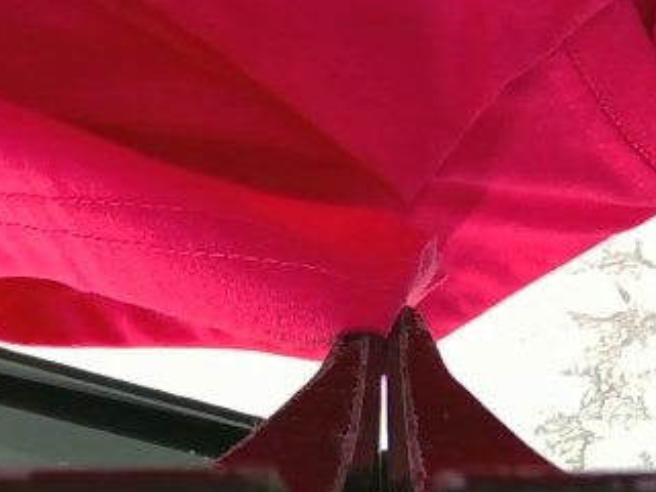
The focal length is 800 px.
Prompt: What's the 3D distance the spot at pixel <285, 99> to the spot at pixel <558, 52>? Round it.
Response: Approx. 7 centimeters.

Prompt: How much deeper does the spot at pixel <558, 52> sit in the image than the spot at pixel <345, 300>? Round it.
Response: Approx. 4 centimeters.

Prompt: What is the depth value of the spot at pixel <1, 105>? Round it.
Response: Approx. 18 centimeters.

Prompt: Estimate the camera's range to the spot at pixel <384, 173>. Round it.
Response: Approx. 20 centimeters.

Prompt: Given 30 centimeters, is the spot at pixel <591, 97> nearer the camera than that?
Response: Yes.

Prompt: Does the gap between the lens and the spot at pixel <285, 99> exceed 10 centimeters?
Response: Yes.

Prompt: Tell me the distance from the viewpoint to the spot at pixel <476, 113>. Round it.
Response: Approx. 20 centimeters.

